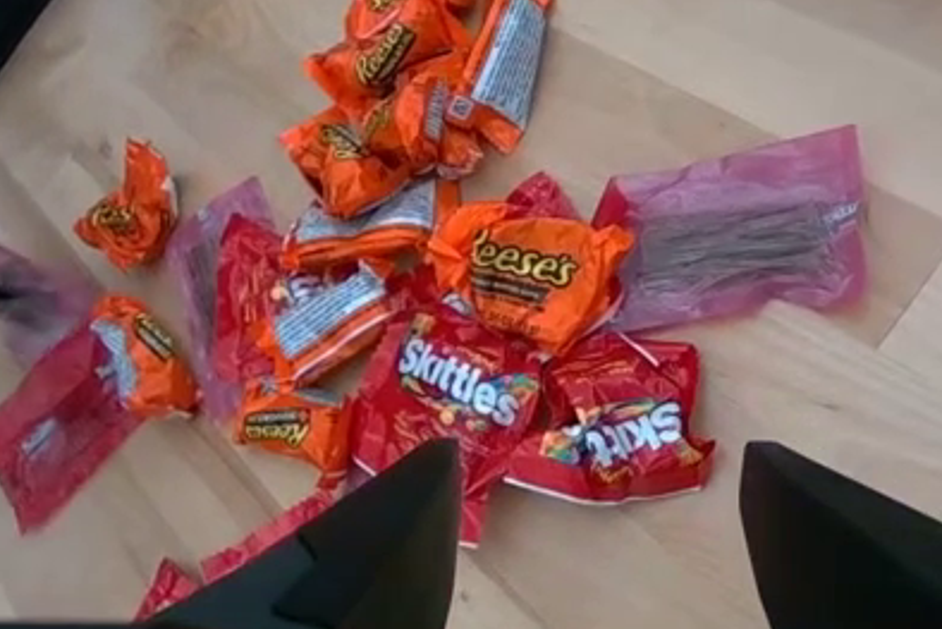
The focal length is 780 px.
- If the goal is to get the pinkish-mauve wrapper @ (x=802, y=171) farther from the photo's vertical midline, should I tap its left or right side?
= left
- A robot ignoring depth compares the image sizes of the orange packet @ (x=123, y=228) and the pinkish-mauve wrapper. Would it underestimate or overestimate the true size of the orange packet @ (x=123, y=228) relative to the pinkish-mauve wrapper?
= underestimate
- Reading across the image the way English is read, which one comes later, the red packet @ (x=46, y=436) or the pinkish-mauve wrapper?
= the pinkish-mauve wrapper
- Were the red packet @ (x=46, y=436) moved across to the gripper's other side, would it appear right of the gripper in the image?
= yes
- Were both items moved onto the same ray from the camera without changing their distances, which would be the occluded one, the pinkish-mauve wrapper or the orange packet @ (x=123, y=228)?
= the orange packet
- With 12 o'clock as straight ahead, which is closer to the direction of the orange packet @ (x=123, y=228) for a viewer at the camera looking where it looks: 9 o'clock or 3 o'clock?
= 9 o'clock
